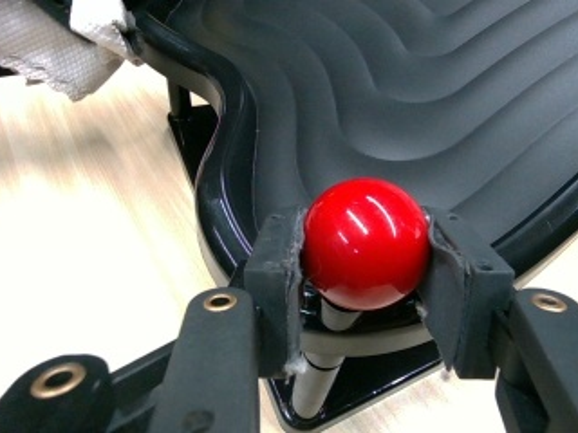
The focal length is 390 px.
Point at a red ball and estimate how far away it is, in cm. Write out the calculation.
Position in the image: (365, 226)
Opposite edges: (365, 179), (365, 309)
Size in the image = 309 - 179 = 130 px
True size: about 3.1 cm
Distance = focal length * true size / size in the image = 390 * 3.1 / 130 = 9.3 cm
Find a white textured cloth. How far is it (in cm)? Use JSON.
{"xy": [4, 29], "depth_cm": 22.0}
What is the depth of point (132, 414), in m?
0.060
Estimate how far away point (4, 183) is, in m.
0.266
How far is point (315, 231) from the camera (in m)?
0.092
